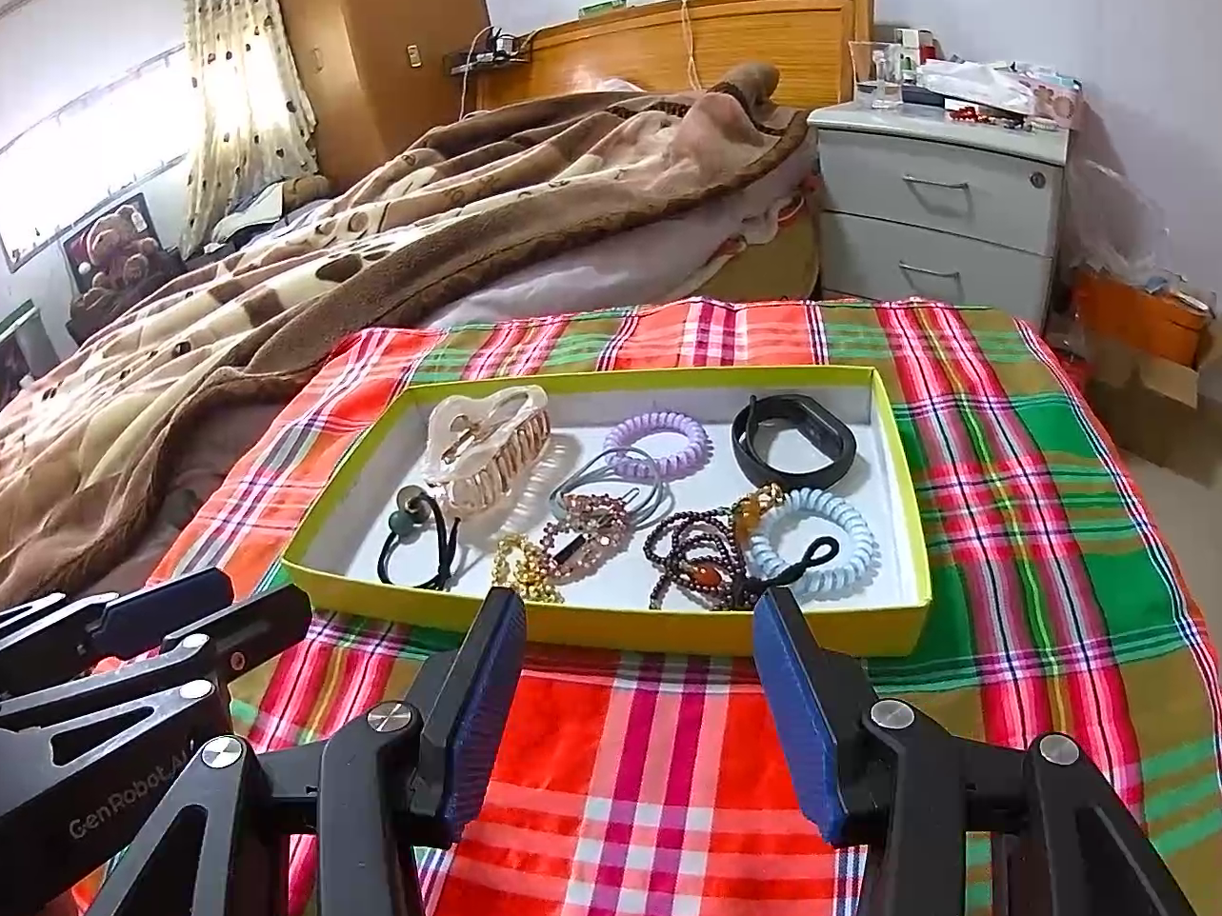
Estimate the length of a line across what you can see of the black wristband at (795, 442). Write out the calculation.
Actual span: about 6.1 cm
Edge pixels: (731, 442), (854, 442)
Apparent span = 854 - 731 = 123 px
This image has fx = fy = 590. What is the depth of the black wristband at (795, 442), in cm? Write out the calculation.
Depth = focal length * actual span / apparent span = 590 * 6.1 / 123 = 29.3 cm
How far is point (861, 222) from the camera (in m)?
0.826
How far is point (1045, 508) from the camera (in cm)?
22.8
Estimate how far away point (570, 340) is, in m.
0.412
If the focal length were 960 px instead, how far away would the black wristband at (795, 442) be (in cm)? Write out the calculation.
Depth = focal length * actual span / apparent span = 960 * 6.1 / 123 = 47.6 cm
